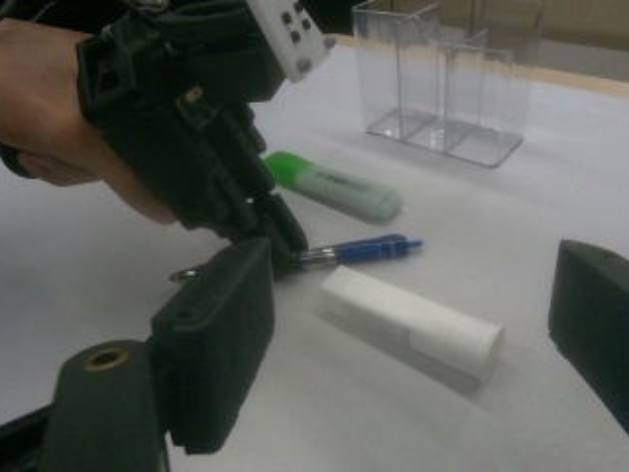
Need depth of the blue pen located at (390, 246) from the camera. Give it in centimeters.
25.5 cm

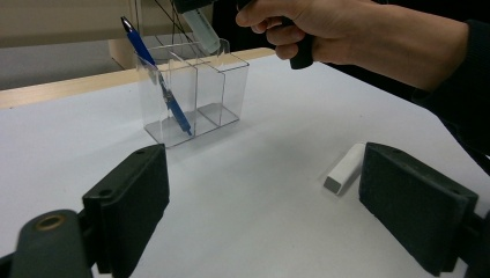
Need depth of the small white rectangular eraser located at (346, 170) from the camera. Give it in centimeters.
28.6 cm

